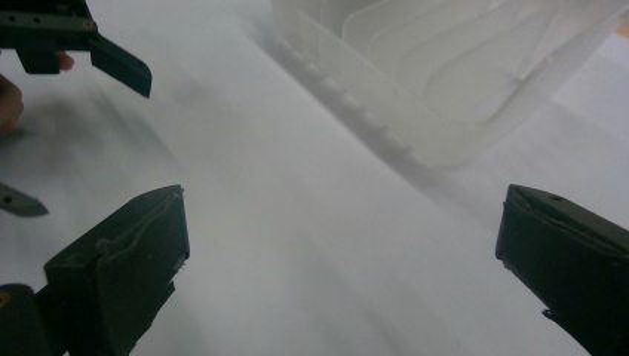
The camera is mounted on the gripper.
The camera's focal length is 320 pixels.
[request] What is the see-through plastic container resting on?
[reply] A white surface
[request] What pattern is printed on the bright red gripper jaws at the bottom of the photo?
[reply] None; the jaws are plain and dark, not red
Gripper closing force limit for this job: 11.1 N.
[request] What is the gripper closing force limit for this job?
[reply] The gripper closing force limit is 11.1 N.
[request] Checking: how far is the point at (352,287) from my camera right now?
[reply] Maybe 7.3 in.
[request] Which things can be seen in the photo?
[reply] Clear plastic container, dark gripper jaws, part of a hand, white surface
